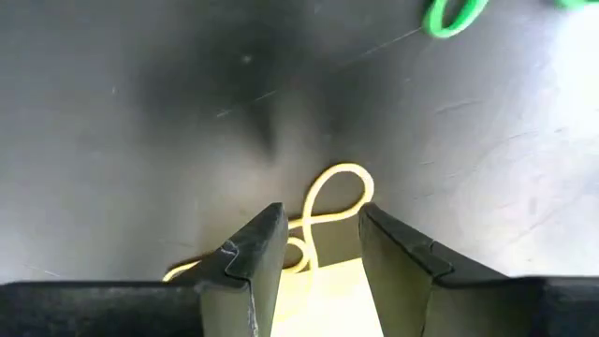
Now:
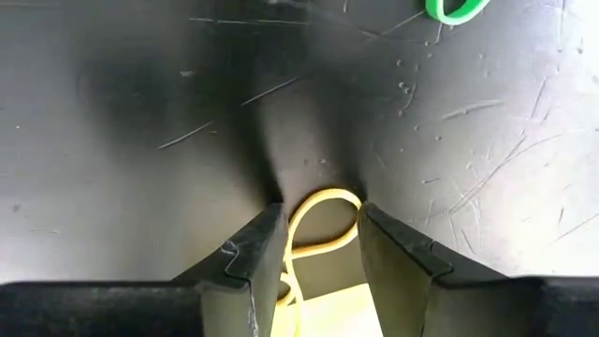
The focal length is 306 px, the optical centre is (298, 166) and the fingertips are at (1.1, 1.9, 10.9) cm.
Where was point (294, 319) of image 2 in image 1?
[306, 286]
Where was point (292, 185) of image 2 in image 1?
[309, 160]
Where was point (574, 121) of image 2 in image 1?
[541, 121]
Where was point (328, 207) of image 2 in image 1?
[341, 179]
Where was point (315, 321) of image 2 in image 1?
[329, 288]
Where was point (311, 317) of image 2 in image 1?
[324, 284]
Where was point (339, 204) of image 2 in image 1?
[351, 176]
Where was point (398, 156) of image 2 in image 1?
[398, 141]
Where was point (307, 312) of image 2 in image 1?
[321, 279]
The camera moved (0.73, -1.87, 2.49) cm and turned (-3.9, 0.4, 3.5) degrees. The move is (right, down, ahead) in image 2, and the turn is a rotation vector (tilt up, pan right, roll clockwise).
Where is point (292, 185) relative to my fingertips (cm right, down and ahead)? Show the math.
Same point in image 1: (309, 160)
Lens distortion: small
With the camera's turn undone = (309, 160) rotated by (3.9, -0.4, -3.5) degrees = (306, 139)
Parallax in y = 139 - 185 = -46 px
Pixels from centre = 139 - 166 = -27 px
Depth = (focal length · move down - pixels from centre · move ahead) / parallax = (306 · (-1.87) - (-27) · 2.49) / (-46) = (-572.22 - (-67.23)) / (-46) = -504.99 / (-46) = 11.0 cm
Right of the camera = (x - centre x) · depth / focal length = (292 - 298) · 11.0 / 306 = -0.2 cm
Down from the camera = (y - centre y) · depth / focal length = (185 - 166) · 11.0 / 306 = 0.7 cm
From the fingertips = (right, down, depth) - fingertips = (-0.2, 0.7, 11.0) - (1.1, 1.9, 10.9) = (-1.3, -1.2, 0.1) cm
Between the fingers? maybe
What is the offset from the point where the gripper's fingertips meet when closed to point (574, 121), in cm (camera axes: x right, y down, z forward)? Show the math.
Same point in image 1: (541, 121)
Lens distortion: small
With the camera's turn undone = (541, 121) rotated by (3.9, -0.4, -3.5) degrees = (537, 85)
Parallax in x = 537 - 574 = -37 px
Pixels from centre = 537 - 298 = 239 px
Depth = (focal length · move right - pixels from centre · move ahead) / parallax = (306 · 0.73 - 239 · 2.49) / (-37) = (223.38 - 595.11) / (-37) = -371.73 / (-37) = 10.0 cm
Right of the camera = (x - centre x) · depth / focal length = (574 - 298) · 10.0 / 306 = 9.0 cm
Down from the camera = (y - centre y) · depth / focal length = (121 - 166) · 10.0 / 306 = -1.5 cm
From the fingertips = (right, down, depth) - fingertips = (9.0, -1.5, 10.0) - (1.1, 1.9, 10.9) = (7.9, -3.4, -0.9) cm
Between the fingers? no
